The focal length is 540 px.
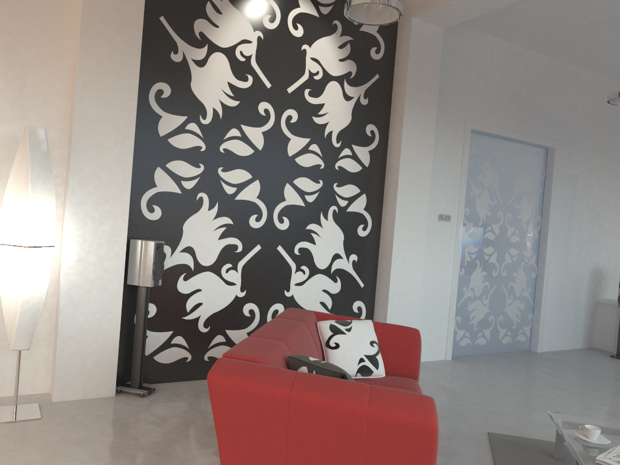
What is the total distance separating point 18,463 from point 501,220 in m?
5.20

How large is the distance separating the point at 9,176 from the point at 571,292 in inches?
249

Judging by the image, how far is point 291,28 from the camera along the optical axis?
4565 millimetres

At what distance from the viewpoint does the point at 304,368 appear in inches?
95.5

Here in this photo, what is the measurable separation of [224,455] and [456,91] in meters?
4.55

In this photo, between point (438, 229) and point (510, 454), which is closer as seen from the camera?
point (510, 454)

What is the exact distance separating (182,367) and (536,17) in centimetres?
461

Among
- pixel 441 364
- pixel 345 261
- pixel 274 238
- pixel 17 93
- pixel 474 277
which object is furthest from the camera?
pixel 474 277

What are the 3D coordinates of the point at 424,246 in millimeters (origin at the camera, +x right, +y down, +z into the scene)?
(1106, 138, 5202)

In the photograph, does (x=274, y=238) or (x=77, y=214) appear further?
(x=274, y=238)

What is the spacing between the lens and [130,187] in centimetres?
377

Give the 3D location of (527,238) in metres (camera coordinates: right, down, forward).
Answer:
(2.60, 0.08, 6.42)

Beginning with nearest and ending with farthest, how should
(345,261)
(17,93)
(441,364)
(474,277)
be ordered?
1. (17,93)
2. (345,261)
3. (441,364)
4. (474,277)

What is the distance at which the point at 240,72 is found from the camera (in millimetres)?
4351

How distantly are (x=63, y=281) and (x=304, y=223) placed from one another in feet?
6.59

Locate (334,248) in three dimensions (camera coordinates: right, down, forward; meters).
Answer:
(0.22, 0.15, 4.91)

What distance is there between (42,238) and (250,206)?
166cm

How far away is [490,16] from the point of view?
5281 millimetres

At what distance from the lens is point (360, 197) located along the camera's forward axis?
5029mm

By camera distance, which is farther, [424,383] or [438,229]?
[438,229]

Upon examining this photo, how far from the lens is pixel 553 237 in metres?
6.53

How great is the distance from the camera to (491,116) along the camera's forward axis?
19.2 ft

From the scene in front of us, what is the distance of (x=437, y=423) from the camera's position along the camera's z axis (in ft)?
6.66
